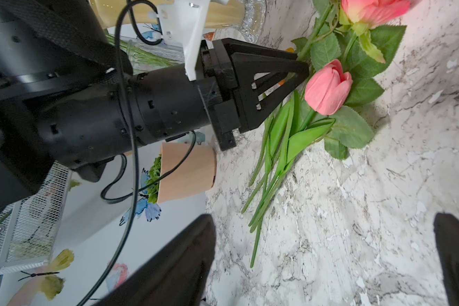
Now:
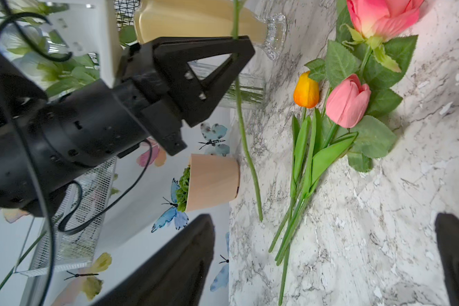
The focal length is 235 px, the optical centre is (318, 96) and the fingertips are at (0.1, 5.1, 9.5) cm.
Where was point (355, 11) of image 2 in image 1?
out of view
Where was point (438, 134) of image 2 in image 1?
[426, 124]
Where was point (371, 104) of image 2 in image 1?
[351, 93]
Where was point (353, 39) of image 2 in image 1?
[339, 21]
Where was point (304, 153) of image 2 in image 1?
[280, 137]
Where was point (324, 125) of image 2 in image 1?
[302, 107]
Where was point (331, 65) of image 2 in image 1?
[315, 47]
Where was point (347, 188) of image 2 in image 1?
[329, 178]
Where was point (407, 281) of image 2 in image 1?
[391, 271]
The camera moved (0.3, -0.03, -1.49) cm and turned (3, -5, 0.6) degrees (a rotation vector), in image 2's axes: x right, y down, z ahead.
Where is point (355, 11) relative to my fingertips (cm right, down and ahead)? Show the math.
In image 1: out of view, so can't triangulate
Estimated depth ≈ 18.9 cm
Right of the camera ≈ 3.0 cm
Down from the camera ≈ -6.4 cm
From the fingertips = (right, down, depth) - fingertips = (3.0, -6.4, 18.9) - (0.1, 5.1, 9.5) = (2.9, -11.5, 9.4) cm
Between the fingers? no
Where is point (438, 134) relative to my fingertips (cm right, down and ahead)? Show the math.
In image 1: (426, 124)
Lens distortion: small
Corrected for the turn = (426, 124) rotated by (-3, 5, -0.6) degrees = (453, 137)
Parallax in x = 453 - 438 = 15 px
Pixels from centre = 453 - 318 = 135 px
Depth = (focal length × move right - pixels from centre × move ahead) / parallax = (235 × 0.3 - 135 × (-1.49)) / 15 = (70.5 - (-201.15)) / 15 = 271.65 / 15 = 18.1 cm
Right of the camera = (x - centre x) × depth / focal length = (438 - 318) × 18.1 / 235 = 9.2 cm
Down from the camera = (y - centre y) × depth / focal length = (134 - 96) × 18.1 / 235 = 2.9 cm
From the fingertips = (right, down, depth) - fingertips = (9.2, 2.9, 18.1) - (0.1, 5.1, 9.5) = (9.1, -2.2, 8.6) cm
Between the fingers? no
